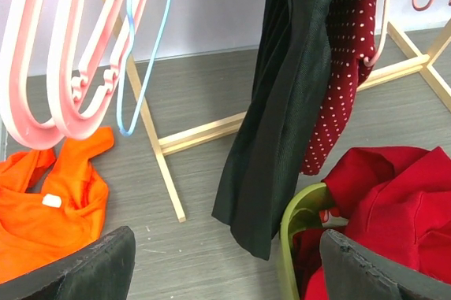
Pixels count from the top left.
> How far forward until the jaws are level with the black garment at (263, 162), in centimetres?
14.0
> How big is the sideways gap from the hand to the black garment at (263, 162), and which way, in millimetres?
32 right
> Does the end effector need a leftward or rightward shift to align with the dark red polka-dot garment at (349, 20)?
right
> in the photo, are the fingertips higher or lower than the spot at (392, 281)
higher
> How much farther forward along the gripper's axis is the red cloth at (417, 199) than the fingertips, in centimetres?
12.3
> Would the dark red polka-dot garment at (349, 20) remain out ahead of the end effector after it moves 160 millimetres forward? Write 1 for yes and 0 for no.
1
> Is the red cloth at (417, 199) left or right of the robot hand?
right
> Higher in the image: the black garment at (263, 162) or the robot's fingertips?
the black garment at (263, 162)
